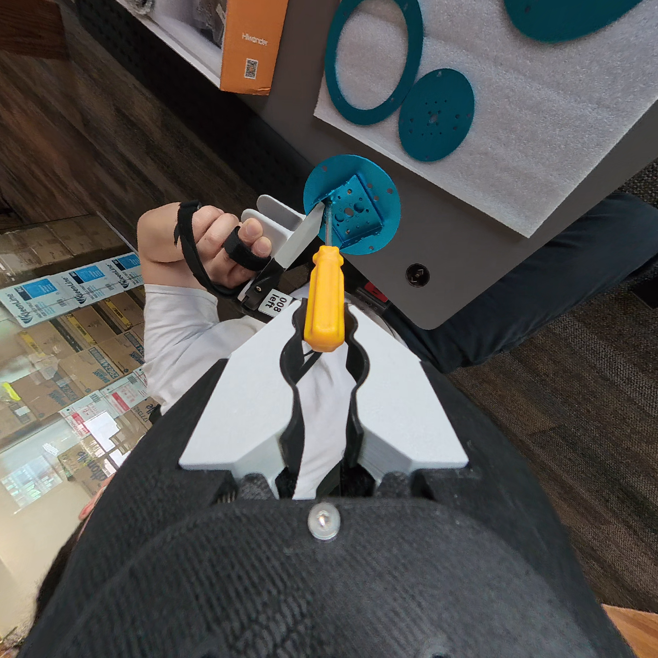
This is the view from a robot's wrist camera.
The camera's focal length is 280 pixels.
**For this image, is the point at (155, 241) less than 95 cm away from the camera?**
yes

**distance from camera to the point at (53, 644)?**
roughly 4.0 cm

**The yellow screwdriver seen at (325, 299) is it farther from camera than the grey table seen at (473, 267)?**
no

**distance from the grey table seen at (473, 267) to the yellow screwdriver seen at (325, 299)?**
roughly 29.6 cm

